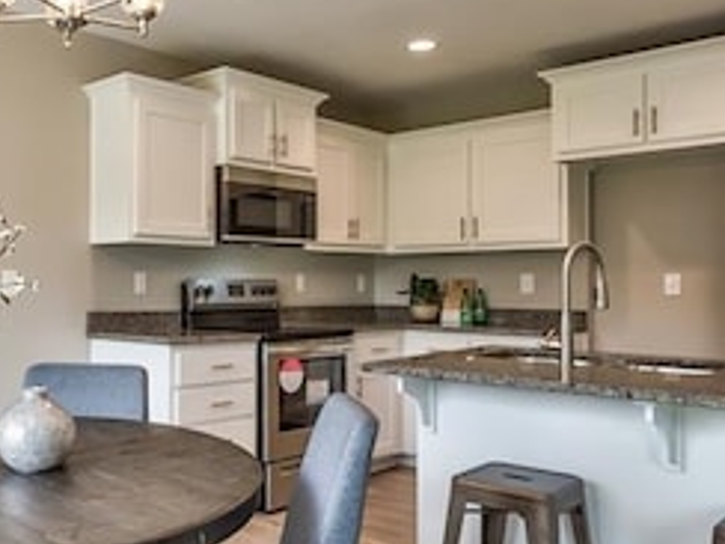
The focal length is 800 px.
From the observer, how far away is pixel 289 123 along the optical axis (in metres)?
4.60

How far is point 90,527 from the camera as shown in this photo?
125 cm

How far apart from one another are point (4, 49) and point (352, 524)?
9.56ft

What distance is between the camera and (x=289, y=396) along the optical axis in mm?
4127

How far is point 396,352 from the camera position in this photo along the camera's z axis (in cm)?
513

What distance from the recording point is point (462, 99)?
5534mm

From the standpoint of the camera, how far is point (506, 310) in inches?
212

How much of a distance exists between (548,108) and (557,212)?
674mm

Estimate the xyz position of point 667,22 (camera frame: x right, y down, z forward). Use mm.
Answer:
(1395, -1193, 4206)

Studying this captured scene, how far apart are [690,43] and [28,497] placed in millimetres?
3834

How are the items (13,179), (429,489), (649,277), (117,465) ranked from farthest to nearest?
(649,277) > (13,179) > (429,489) > (117,465)

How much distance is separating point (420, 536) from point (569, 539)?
0.51 m

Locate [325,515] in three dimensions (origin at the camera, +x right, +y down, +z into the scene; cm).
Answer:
(-8, 48, 159)

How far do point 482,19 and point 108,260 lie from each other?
2.19 m

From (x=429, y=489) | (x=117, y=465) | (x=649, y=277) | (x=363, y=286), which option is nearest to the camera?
(x=117, y=465)

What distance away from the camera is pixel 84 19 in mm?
1910

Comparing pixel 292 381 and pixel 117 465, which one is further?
pixel 292 381

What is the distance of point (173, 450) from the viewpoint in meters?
1.83

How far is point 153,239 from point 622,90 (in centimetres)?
247

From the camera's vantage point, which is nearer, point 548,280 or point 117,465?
point 117,465

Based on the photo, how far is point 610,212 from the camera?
5.04 meters

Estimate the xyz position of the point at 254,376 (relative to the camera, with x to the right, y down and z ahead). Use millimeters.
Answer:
(-567, 523, 3978)

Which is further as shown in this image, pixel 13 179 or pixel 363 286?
pixel 363 286
